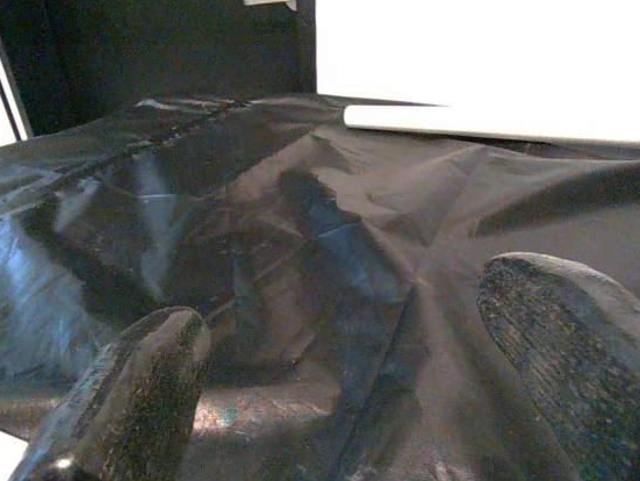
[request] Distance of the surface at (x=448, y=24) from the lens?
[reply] about 61.7 cm
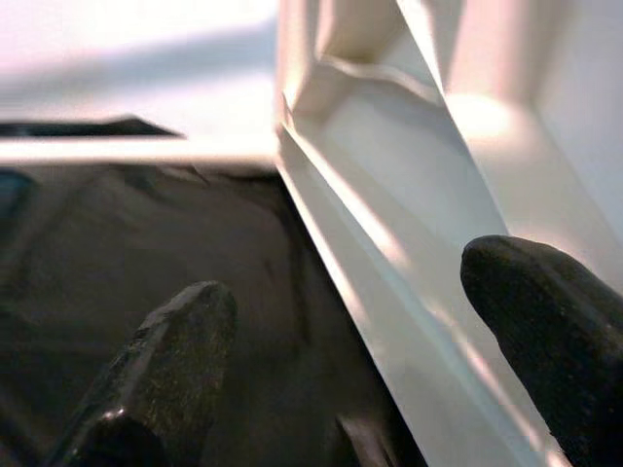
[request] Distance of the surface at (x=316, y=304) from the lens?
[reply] about 28.8 cm
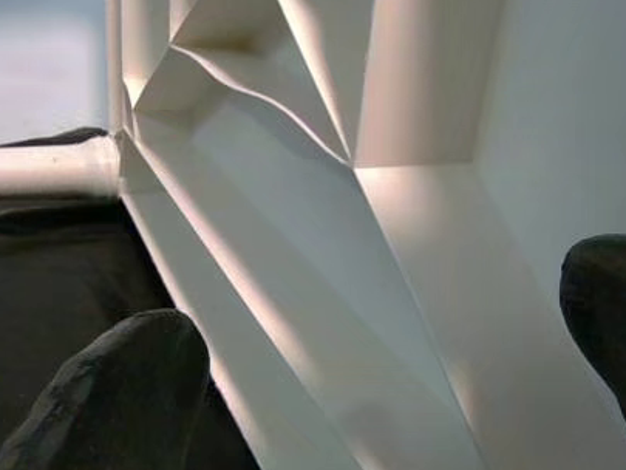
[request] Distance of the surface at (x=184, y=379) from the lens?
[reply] about 9.8 cm
